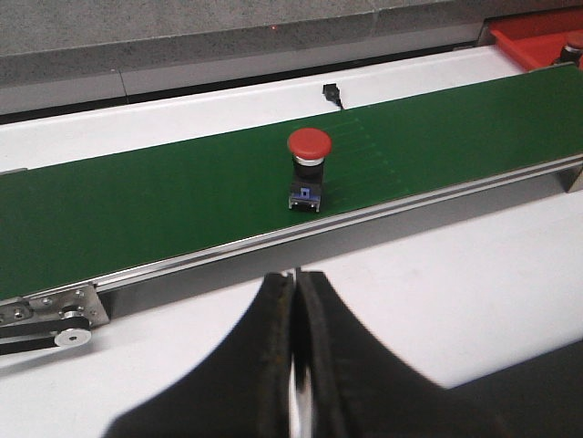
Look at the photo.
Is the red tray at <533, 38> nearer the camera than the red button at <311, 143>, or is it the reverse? the red button
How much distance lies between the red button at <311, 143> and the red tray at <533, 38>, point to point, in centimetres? 63.0 centimetres
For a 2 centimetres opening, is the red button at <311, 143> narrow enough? no
